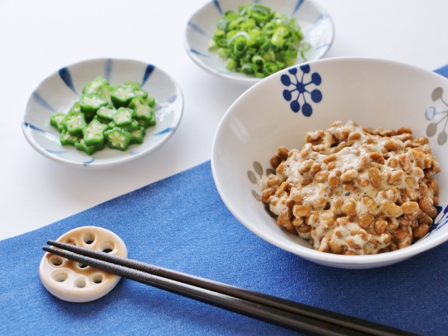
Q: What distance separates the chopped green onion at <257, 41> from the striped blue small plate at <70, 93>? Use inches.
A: Roughly 4.9 in in a straight line.
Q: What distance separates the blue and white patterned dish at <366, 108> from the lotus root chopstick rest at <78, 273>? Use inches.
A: Roughly 6.9 in in a straight line.
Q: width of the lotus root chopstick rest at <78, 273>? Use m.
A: That'd be about 0.044 m.
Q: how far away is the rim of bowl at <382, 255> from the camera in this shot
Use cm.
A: I'd estimate 32.6 cm.
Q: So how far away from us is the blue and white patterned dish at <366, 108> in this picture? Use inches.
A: 16.0 in, roughly.
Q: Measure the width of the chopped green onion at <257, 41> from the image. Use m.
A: Maybe 0.065 m.
